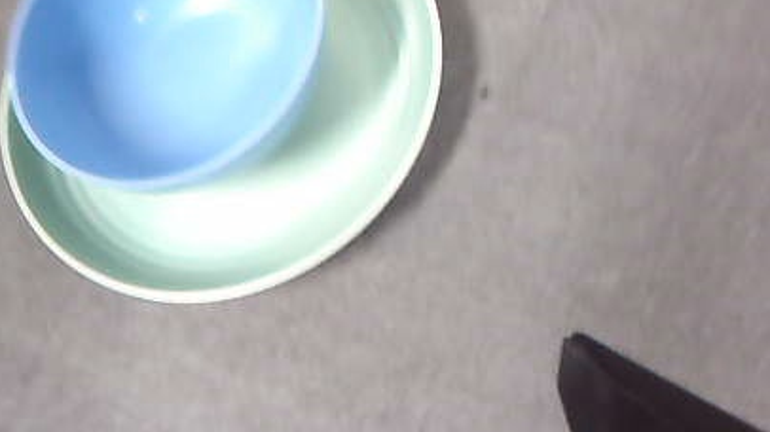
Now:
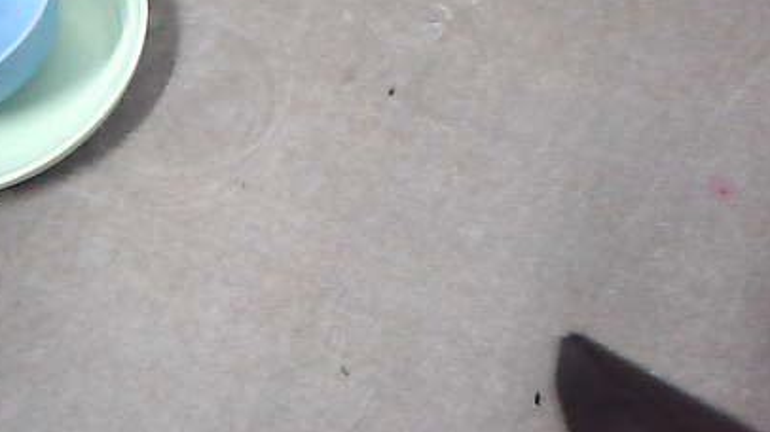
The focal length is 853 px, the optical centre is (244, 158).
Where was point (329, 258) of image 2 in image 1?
[419, 321]
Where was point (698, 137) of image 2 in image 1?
out of view
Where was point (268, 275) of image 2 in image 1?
[345, 346]
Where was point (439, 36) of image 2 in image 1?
[542, 14]
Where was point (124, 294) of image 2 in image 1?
[177, 374]
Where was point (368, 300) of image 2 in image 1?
[472, 375]
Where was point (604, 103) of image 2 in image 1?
out of view
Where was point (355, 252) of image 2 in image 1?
[452, 313]
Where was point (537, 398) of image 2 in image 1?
out of view
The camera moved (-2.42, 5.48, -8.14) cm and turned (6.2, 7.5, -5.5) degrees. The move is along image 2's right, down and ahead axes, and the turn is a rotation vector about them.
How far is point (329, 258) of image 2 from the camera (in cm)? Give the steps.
Match in image 1: (419, 321)
Lens distortion: small
Corrected for the turn = (419, 321) rotated by (-6.2, -7.5, 5.5) degrees = (287, 426)
Parallax in y = 426 - 258 = 168 px
Pixels from centre = 426 - 158 = 268 px
Depth = (focal length * move down - pixels from centre * move ahead) / parallax = (853 * 5.48 - 268 * (-8.14)) / 168 = (4674.44 - (-2181.52)) / 168 = 6855.96 / 168 = 40.8 cm
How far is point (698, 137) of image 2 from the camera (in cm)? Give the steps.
Match in image 1: out of view, so can't triangulate
Estimated depth ~ 40.9 cm
